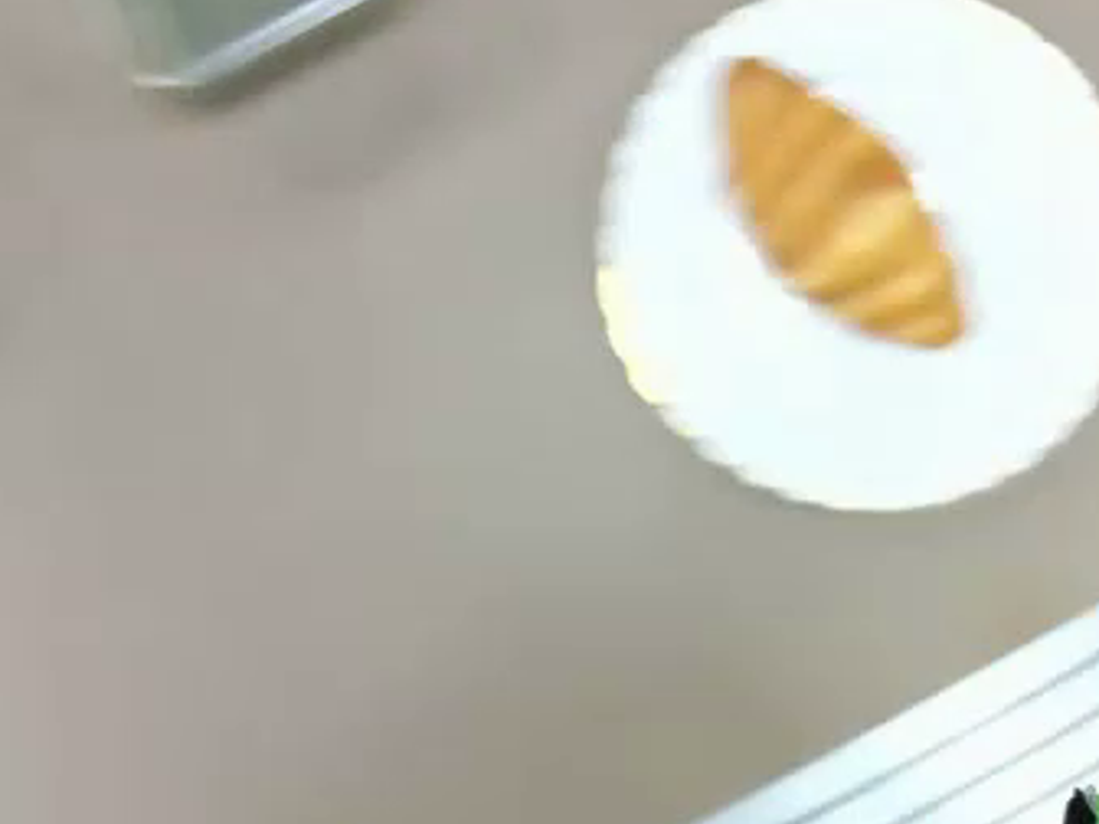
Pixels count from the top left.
Regardless of apparent size in the photo, which is smaller, the croissant at (838, 220) or the white plate at (838, 416)?
The croissant
Horizontally speaking, does the white plate at (838, 416) need to move left or right to be in the middle of the image?
Left
To put the white plate at (838, 416) at the croissant at (838, 220), which way in the frame must it move? Answer with up or down.
Up
In which horizontal direction must the croissant at (838, 220) be translated to be centred in the frame?
Left
